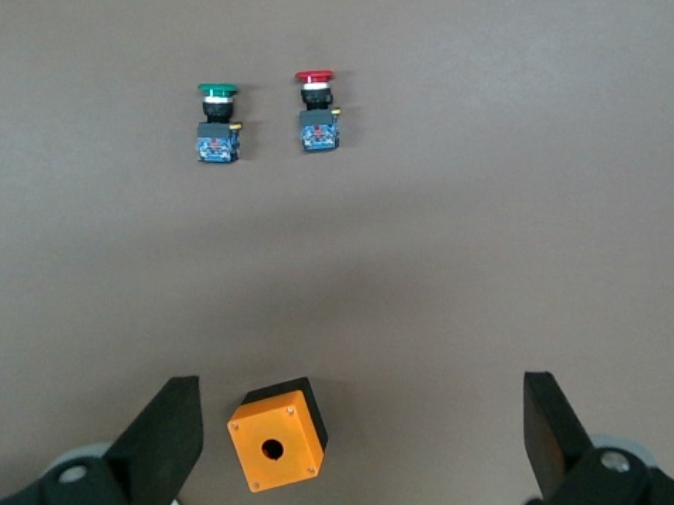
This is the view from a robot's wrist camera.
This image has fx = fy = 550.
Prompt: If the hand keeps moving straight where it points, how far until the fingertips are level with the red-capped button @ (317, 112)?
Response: roughly 38.5 centimetres

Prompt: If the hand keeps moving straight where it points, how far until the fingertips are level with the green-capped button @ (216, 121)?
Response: roughly 39.5 centimetres

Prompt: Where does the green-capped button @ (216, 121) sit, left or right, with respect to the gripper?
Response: left

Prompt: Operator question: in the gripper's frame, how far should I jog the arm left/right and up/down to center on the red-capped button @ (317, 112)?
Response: 6.5 centimetres to the left, then 8.5 centimetres up

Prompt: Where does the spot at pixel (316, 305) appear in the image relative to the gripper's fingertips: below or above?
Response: above

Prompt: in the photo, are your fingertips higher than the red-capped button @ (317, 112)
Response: no

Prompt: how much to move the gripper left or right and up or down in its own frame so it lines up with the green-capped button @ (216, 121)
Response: 16.7 centimetres to the left, then 7.7 centimetres up

